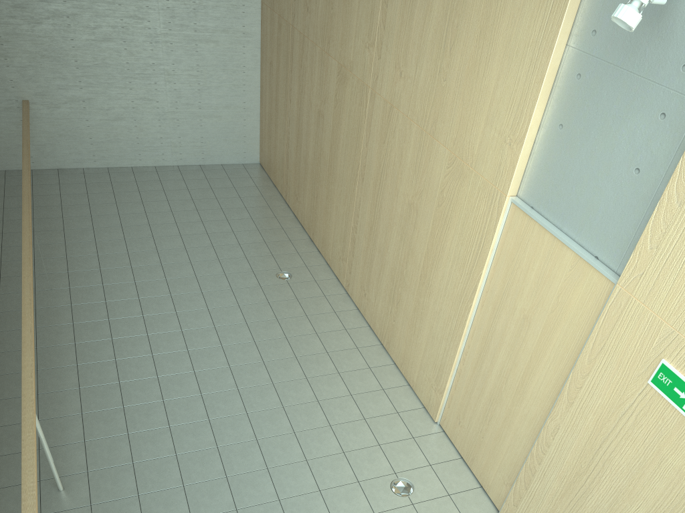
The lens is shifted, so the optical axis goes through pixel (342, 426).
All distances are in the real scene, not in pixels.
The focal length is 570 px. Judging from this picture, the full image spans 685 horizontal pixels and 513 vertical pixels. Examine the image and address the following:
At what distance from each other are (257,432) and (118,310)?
2196 mm

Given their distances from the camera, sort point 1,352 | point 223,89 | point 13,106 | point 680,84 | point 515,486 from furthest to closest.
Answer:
point 223,89, point 13,106, point 1,352, point 515,486, point 680,84

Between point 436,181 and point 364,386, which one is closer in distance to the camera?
point 436,181

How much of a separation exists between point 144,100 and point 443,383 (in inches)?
239

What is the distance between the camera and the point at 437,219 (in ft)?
14.5

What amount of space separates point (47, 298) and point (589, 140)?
505 centimetres

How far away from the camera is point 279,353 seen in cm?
550

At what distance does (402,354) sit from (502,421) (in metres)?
1.53

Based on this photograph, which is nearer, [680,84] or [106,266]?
[680,84]

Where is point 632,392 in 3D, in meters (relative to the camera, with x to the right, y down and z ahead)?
(1.52, -0.18, 2.98)

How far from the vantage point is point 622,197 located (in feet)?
9.53

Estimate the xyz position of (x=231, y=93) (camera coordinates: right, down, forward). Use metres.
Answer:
(-1.56, -4.67, 7.97)

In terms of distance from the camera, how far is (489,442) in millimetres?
4351

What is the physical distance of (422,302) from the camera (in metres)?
4.86

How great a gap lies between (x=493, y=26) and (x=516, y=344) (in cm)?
193

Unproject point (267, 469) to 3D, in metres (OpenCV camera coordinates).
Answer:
(-0.59, 0.34, 4.45)

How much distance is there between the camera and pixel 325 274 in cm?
664

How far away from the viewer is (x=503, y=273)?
12.6ft

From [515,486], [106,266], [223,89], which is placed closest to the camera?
[515,486]

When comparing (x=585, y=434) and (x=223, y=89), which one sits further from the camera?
(x=223, y=89)

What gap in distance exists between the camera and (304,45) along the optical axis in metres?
6.27

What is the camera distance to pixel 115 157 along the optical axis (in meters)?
8.00

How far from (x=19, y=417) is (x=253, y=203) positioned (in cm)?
459
